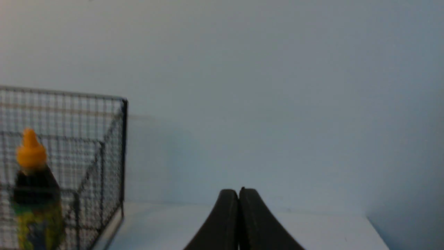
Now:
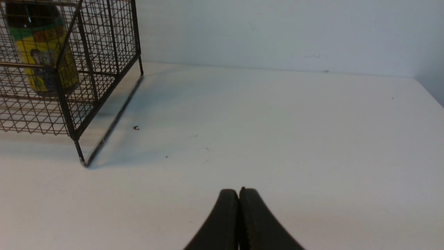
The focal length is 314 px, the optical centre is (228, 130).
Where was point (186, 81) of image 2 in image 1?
[163, 224]
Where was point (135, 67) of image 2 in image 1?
[116, 208]
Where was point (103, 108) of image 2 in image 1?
out of view
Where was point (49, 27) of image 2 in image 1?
[47, 204]
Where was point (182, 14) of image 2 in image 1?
[163, 163]
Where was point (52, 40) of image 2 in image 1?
[48, 212]
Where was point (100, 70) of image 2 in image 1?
[86, 224]
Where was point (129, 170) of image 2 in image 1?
out of view
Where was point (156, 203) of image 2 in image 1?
out of view
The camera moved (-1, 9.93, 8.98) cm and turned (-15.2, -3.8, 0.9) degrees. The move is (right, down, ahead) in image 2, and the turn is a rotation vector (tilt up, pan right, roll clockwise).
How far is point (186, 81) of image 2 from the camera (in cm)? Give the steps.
In image 1: (163, 224)
Lens distortion: small
Without the rotation = (163, 224) rotated by (15.2, 3.8, -0.9) degrees = (188, 138)
Parallax in y = 138 - 81 = 57 px
Pixels from centre = 138 - 130 = 8 px
Depth = (focal length * move down - pixels from centre * move ahead) / parallax = (314 * 9.93 - 8 * 8.98) / 57 = (3118.02 - 71.84) / 57 = 3046.18 / 57 = 53.4 cm
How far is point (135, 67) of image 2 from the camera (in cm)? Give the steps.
In image 1: (116, 208)
Lens distortion: small
Without the rotation = (116, 208) rotated by (15.2, 3.8, -0.9) degrees = (143, 124)
Parallax in y = 124 - 67 = 57 px
Pixels from centre = 124 - 130 = -6 px
Depth = (focal length * move down - pixels from centre * move ahead) / parallax = (314 * 9.93 - (-6) * 8.98) / 57 = (3118.02 - (-53.88)) / 57 = 3171.9 / 57 = 55.6 cm
